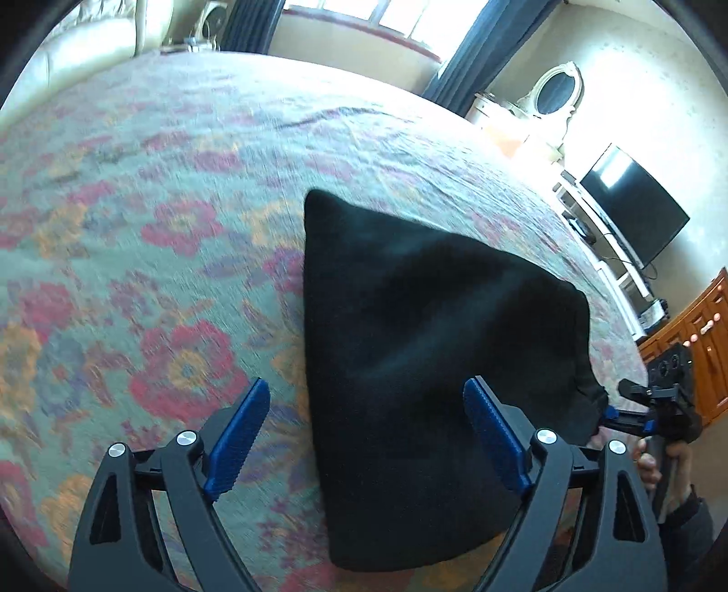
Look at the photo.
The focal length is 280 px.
Of the point at (x=280, y=77) and the point at (x=557, y=198), the camera is closer to the point at (x=280, y=77).
From the lens, the point at (x=299, y=151) is about 14.1 inches away.
The z-distance from the camera to the point at (x=237, y=324) is 7.5 inches.
The point at (x=237, y=324) and the point at (x=210, y=405) sit about 2.5 inches from each other.
